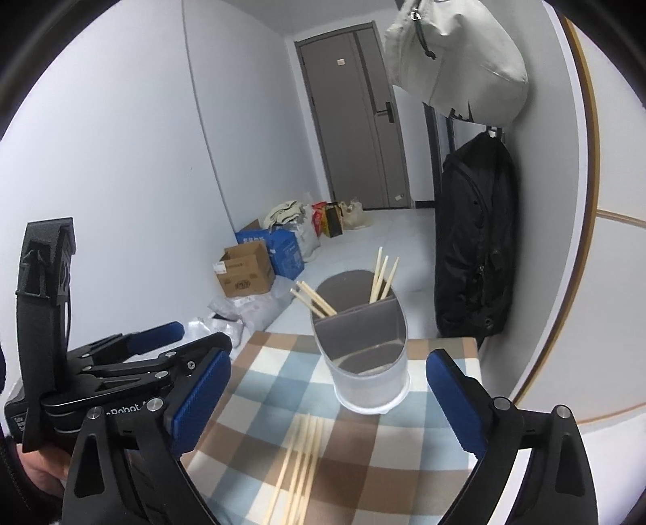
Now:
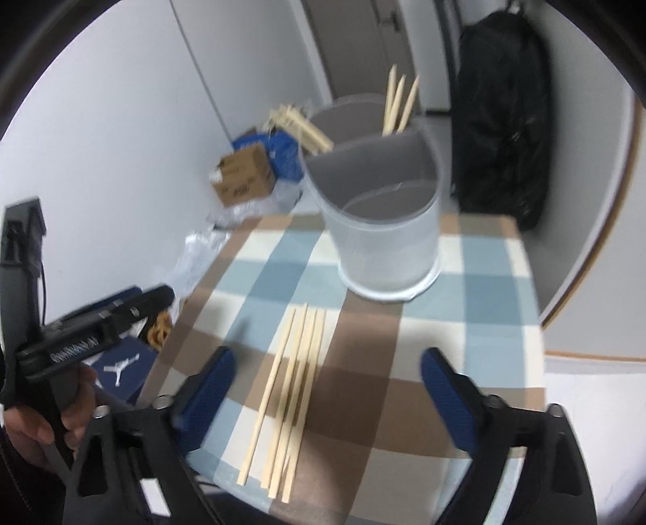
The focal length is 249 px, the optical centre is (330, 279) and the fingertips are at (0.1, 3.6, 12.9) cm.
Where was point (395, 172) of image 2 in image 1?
[377, 333]
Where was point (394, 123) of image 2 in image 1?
[379, 289]
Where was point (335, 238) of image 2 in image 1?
[331, 372]
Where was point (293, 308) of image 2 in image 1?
[299, 416]
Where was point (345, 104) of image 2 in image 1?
[343, 271]
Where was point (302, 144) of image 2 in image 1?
[311, 309]
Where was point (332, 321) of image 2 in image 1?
[328, 427]
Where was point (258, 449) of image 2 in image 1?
[276, 511]
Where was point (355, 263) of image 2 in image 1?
[346, 392]
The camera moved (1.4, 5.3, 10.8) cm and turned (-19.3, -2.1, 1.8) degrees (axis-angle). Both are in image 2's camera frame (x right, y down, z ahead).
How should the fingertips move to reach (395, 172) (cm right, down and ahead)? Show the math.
Same point in image 1: (377, 333)
Lens distortion: too large to triangulate
Depth ≈ 21.0 cm
Right of the camera ≈ 6.0 cm
Down from the camera ≈ -10.0 cm
Offset = (right, down, depth) - fingertips = (6.0, -10.0, 21.0) - (0.1, 3.6, 12.9) = (5.9, -13.6, 8.1) cm
Is that point where the fingertips would close? no
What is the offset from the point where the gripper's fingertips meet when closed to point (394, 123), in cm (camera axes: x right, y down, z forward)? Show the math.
Same point in image 1: (379, 289)
Lens distortion: too large to triangulate
Depth ≈ 19.2 cm
Right of the camera ≈ 5.9 cm
Down from the camera ≈ -14.4 cm
Offset = (right, down, depth) - fingertips = (5.9, -14.4, 19.2) - (0.1, 3.6, 12.9) = (5.8, -18.0, 6.3) cm
Is that point where the fingertips would close? no
